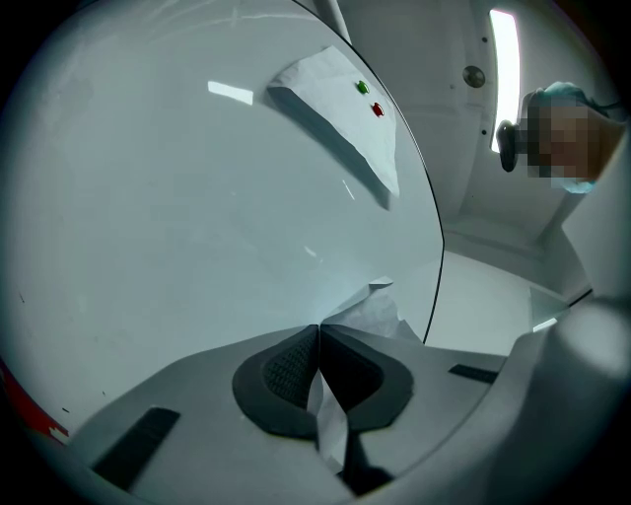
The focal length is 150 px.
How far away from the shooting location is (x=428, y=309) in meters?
0.364

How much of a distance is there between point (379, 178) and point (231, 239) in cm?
17.2

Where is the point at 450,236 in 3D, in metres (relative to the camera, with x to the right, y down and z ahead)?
(1.804, -0.205, 1.613)

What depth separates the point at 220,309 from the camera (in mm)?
73

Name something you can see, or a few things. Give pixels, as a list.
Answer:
- paper [380, 314]
- person [566, 137]

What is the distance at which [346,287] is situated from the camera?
0.136m

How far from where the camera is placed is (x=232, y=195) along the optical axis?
7.8 centimetres

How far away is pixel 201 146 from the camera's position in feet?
0.212

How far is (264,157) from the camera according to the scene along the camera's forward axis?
0.090 metres

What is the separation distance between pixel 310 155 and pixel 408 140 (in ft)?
1.316

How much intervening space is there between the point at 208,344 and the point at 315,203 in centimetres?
12.2

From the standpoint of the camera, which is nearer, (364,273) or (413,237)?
(364,273)

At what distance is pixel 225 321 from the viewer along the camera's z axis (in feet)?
0.242

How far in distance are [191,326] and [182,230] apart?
0.172 ft

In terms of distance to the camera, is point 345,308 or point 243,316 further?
point 345,308

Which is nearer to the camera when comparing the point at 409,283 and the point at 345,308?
the point at 345,308

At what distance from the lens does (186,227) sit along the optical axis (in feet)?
0.208

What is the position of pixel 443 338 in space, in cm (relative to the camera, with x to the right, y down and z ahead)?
(105.5, 73.2, 91.0)
